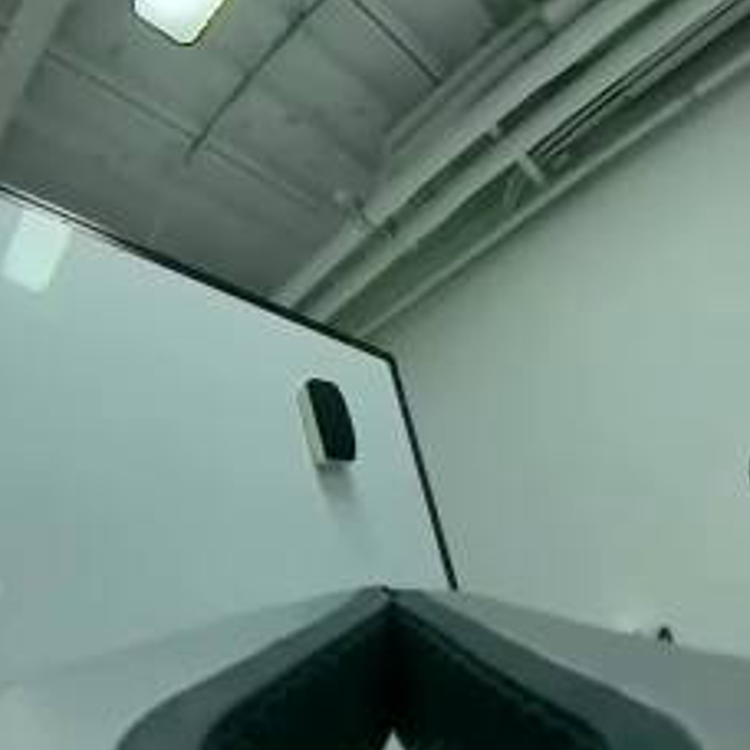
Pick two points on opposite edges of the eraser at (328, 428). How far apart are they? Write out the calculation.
True span: about 11.6 cm
Endpoints: (316, 378), (337, 464)
Apparent span = sqrt((337 - 316)^2 + (464 - 378)^2) = 89 px
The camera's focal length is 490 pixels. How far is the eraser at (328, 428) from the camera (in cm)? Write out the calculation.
Depth = focal length * true span / apparent span = 490 * 11.6 / 89 = 63.9 cm
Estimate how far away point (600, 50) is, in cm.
141.5
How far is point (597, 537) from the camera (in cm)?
139.0
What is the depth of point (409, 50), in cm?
157.1
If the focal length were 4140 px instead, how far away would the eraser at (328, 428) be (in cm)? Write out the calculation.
Depth = focal length * true span / apparent span = 4140 * 11.6 / 89 = 539.6 cm
